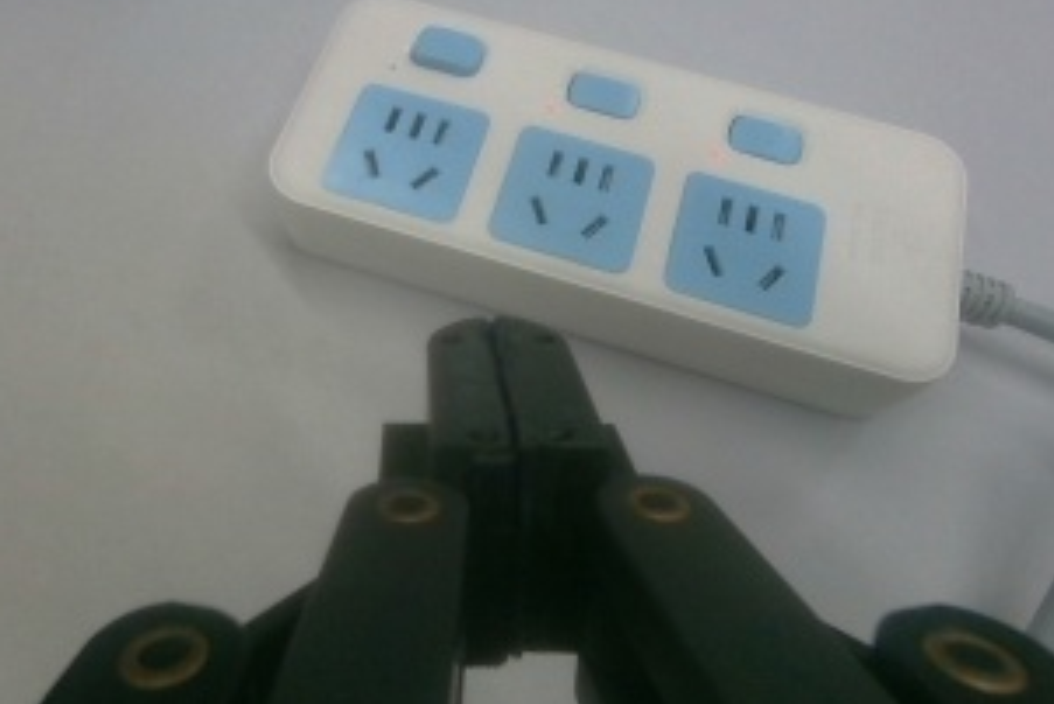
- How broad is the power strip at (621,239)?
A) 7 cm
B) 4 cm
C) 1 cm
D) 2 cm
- A)
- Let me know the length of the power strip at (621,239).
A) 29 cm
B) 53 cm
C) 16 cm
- C)
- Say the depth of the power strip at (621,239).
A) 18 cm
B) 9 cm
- A)
